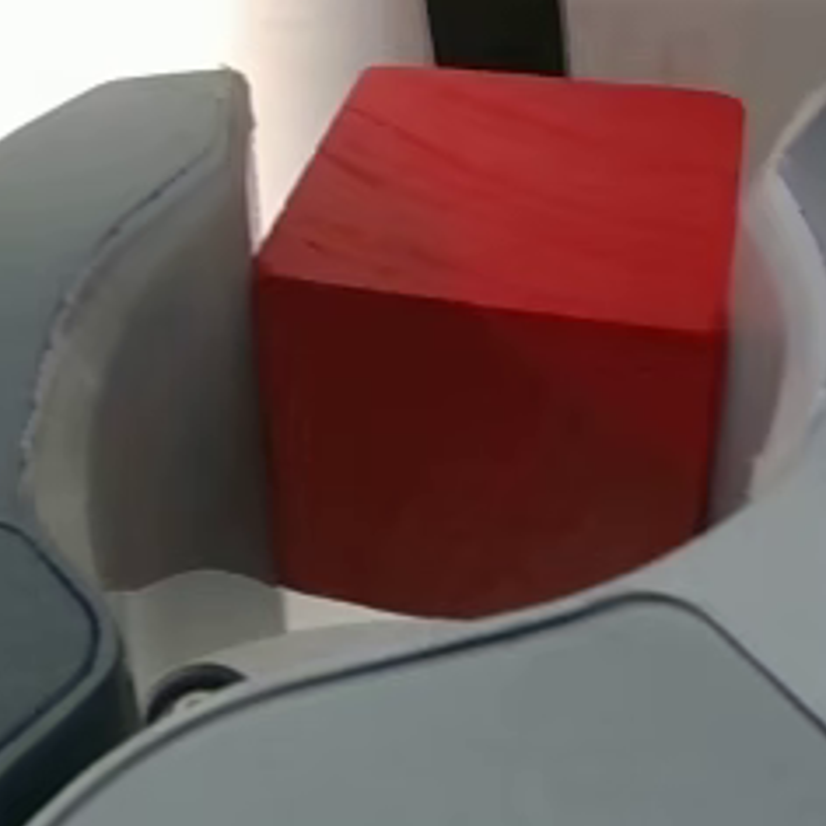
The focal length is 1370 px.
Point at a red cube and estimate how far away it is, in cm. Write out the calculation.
Position in the image: (495, 260)
Endpoints: (258, 329), (722, 364)
Size in the image = sqrt((722 - 258)^2 + (364 - 329)^2) = 465 px
Actual size: about 3.6 cm
Distance = focal length * actual size / size in the image = 1370 * 3.6 / 465 = 10.6 cm
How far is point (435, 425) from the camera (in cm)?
11.2
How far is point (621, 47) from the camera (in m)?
0.18
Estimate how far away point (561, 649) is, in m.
0.06
